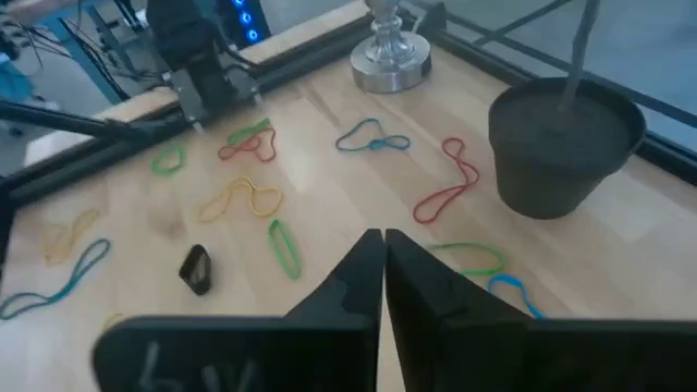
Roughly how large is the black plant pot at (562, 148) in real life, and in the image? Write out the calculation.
Physical span ≈ 12.0 cm
Edges: (511, 88), (598, 184)
Apparent span = √((598 - 511)² + (184 - 88)²) = 130 px
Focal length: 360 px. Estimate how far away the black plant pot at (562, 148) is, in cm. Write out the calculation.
Depth = focal length × physical span / apparent span = 360 × 12.0 / 130 = 33.2 cm
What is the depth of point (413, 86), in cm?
54.2
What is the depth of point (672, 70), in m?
1.668
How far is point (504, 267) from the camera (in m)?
0.334
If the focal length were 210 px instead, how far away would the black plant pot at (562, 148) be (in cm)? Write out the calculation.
Depth = focal length × physical span / apparent span = 210 × 12.0 / 130 = 19.4 cm
